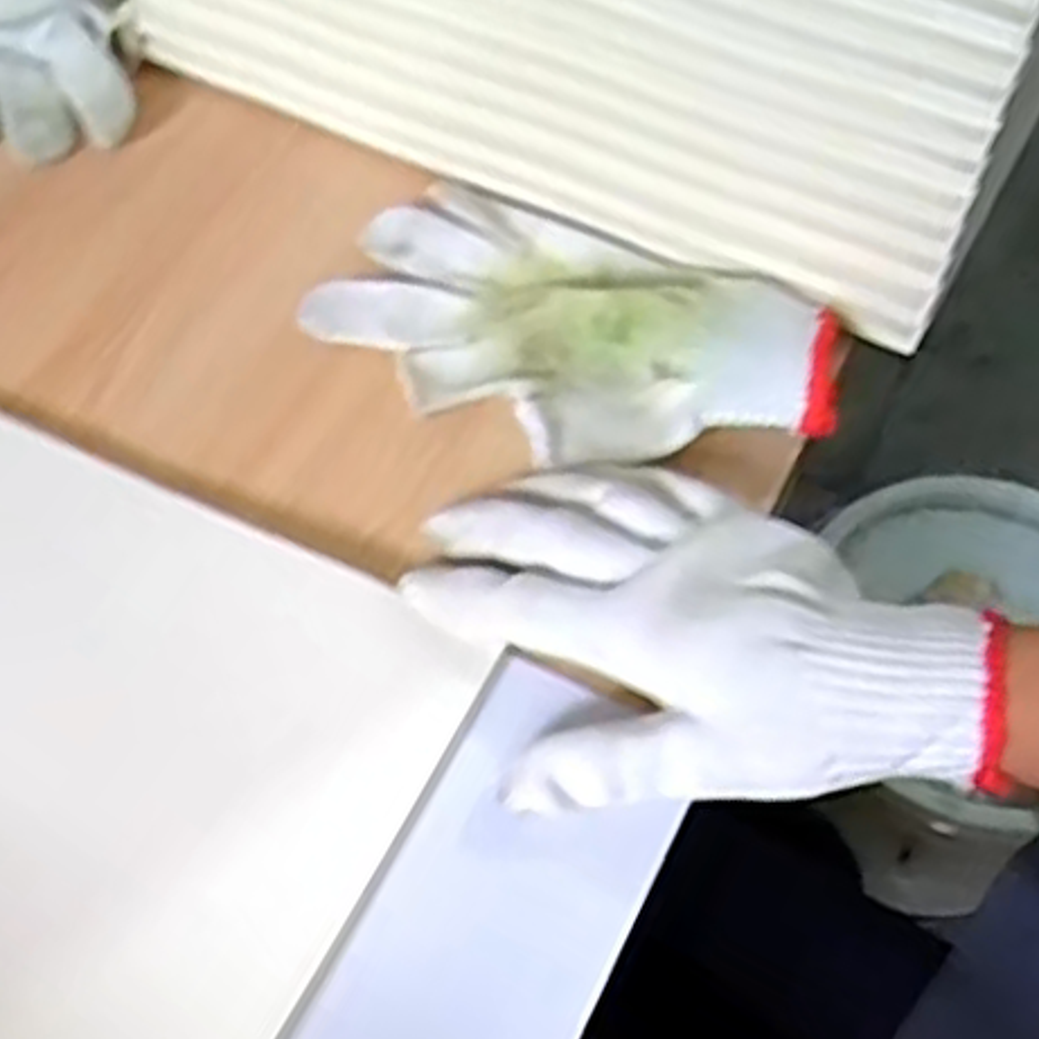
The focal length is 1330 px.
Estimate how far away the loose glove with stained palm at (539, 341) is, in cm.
49.2
